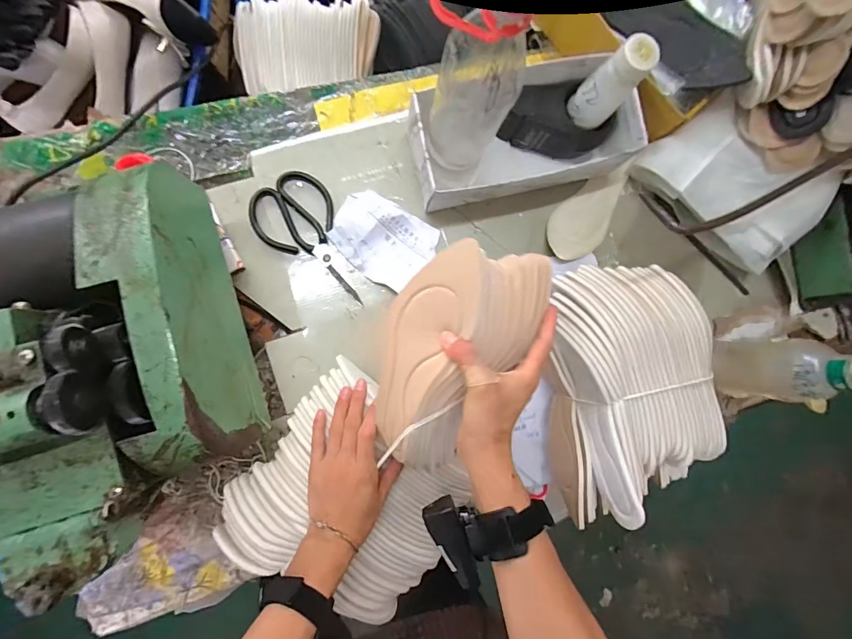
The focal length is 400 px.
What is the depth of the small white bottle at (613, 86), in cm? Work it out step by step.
Edge pixels: (653, 37), (574, 124)
Physical size ~ 13.7 cm
Size in the image = sqrt((653 - 574)**2 + (124 - 37)**2) = 118 px
Depth = focal length * physical size / size in the image = 400 * 13.7 / 118 = 46.4 cm
